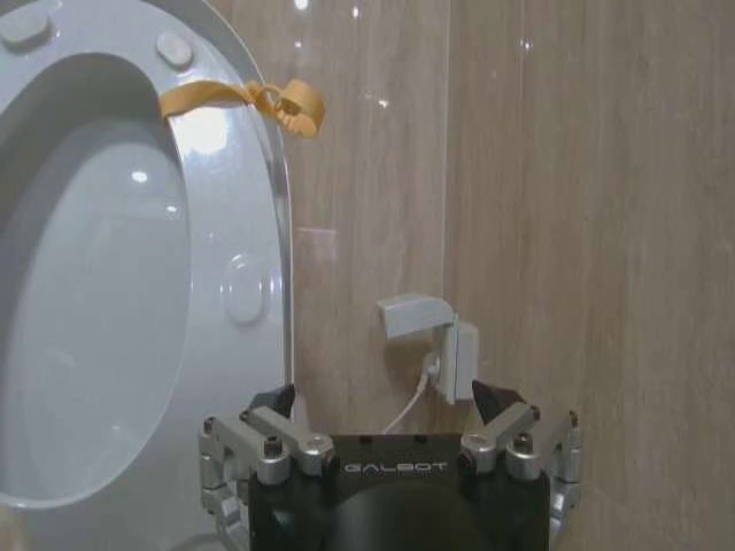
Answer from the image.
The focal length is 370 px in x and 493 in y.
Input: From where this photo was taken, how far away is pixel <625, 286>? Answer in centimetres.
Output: Around 34.9 centimetres
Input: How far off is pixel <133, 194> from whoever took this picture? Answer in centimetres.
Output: Around 37.6 centimetres
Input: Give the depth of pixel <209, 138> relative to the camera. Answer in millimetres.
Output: Around 349 millimetres
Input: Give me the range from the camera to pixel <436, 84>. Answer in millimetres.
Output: Around 688 millimetres
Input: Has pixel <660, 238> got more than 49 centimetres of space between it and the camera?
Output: No
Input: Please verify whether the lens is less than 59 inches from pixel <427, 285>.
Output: Yes
